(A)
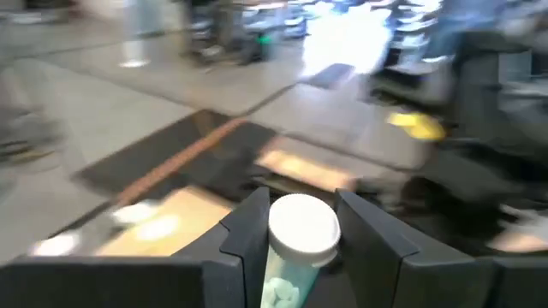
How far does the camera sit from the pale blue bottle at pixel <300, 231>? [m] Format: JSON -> {"result_m": 0.10}
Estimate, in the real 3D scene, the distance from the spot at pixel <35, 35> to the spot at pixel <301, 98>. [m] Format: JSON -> {"result_m": 4.43}
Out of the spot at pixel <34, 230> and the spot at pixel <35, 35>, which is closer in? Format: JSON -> {"result": "spot at pixel <34, 230>"}
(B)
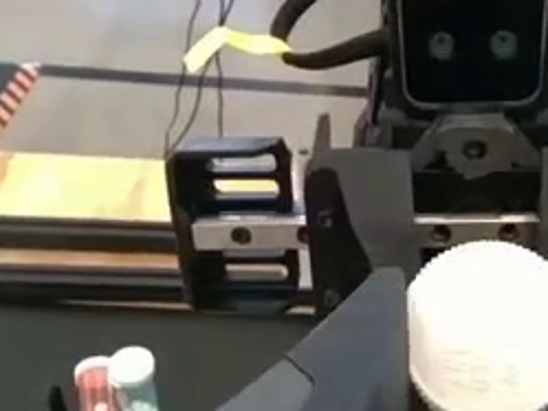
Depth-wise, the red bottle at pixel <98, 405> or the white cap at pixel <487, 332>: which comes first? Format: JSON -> {"result": "white cap"}
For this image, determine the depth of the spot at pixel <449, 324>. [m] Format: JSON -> {"result_m": 0.09}
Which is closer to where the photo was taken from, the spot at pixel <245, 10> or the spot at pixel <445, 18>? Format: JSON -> {"result": "spot at pixel <445, 18>"}
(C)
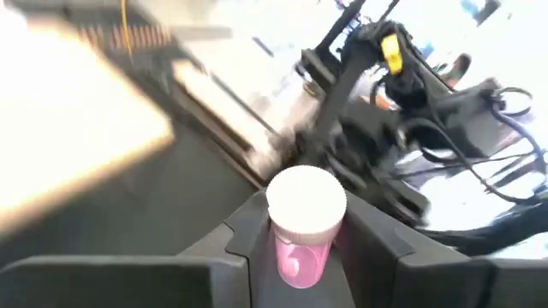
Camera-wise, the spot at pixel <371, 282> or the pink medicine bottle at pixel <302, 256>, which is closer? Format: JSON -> {"result": "spot at pixel <371, 282>"}
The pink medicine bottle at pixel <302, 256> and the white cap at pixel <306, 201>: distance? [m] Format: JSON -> {"result_m": 0.02}
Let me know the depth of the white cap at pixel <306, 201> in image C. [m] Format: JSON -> {"result_m": 0.09}
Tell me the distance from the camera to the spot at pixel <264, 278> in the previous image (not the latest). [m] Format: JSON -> {"result_m": 0.24}
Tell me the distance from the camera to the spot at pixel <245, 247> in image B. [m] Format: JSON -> {"result_m": 0.23}
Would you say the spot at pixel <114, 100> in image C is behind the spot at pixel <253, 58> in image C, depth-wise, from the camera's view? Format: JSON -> {"result": false}
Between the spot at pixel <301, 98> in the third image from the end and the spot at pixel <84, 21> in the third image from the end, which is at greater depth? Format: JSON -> {"result": "spot at pixel <84, 21> in the third image from the end"}
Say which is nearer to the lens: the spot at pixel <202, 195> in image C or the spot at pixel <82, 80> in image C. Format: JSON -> {"result": "spot at pixel <82, 80> in image C"}
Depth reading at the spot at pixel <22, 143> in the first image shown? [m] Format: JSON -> {"result_m": 2.10}
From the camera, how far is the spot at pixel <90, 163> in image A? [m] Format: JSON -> {"result_m": 2.01}
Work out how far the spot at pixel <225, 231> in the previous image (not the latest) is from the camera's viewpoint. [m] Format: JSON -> {"result_m": 0.23}
